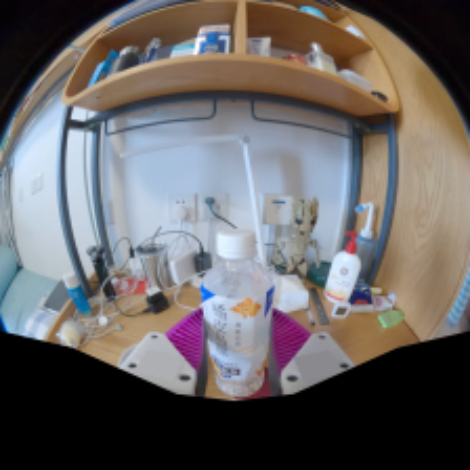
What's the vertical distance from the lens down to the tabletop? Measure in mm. 311 mm
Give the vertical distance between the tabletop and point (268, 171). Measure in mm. 298 mm
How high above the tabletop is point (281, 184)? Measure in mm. 262 mm
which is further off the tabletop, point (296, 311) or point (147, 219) Point (147, 219)
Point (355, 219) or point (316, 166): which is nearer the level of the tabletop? Point (355, 219)
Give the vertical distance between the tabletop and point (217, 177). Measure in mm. 281 mm
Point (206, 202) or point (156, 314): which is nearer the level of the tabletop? Point (156, 314)
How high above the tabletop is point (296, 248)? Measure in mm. 114 mm
